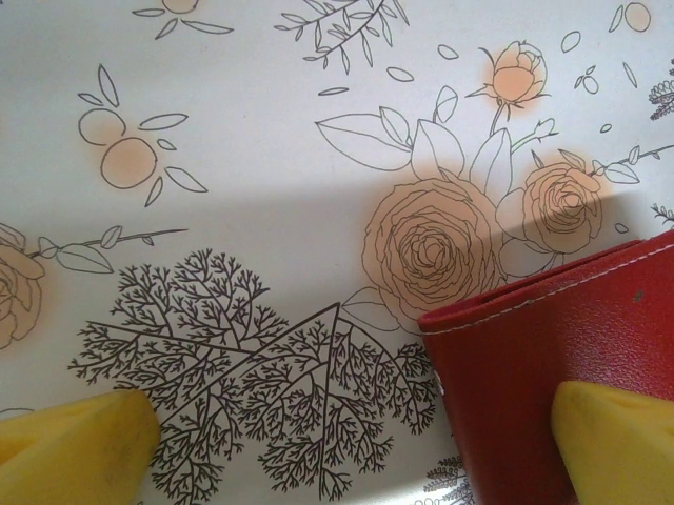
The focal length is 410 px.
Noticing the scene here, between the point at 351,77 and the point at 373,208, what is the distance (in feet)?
0.114

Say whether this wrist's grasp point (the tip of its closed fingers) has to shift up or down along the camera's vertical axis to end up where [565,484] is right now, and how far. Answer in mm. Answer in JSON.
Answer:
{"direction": "down", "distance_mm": 20}

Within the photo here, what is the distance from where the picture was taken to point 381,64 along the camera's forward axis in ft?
0.353

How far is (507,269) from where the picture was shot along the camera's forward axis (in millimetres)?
112

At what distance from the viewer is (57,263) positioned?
0.298 feet

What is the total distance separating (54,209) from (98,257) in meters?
0.014

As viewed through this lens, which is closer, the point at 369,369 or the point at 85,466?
the point at 85,466

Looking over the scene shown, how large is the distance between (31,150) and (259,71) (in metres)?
0.055

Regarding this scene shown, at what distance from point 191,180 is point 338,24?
0.182ft

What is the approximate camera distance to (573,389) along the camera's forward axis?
0.086 metres

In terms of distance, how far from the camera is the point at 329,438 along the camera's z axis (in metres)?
0.101

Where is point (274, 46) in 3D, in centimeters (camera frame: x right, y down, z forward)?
(-1.7, -5.2, 10.2)

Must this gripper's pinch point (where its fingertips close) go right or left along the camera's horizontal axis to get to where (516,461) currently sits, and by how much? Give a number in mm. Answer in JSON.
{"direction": "right", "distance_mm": 39}

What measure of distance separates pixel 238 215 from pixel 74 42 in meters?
0.054

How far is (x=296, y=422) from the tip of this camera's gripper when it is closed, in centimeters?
1.5

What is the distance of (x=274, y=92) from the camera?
4.01 inches

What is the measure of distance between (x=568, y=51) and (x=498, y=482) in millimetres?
119

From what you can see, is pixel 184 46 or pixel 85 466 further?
pixel 184 46

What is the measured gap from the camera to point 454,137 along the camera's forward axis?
0.363 feet

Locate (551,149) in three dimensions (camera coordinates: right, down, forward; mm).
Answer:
(60, -30, 116)

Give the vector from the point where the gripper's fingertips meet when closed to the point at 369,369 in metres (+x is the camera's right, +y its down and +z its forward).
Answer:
(0.005, -0.005, 0.010)

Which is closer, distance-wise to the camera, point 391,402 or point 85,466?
point 85,466

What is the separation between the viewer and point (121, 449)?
0.086 m

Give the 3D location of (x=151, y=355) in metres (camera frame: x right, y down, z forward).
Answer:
(-0.044, 0.023, 0.094)

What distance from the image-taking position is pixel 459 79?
11.2cm
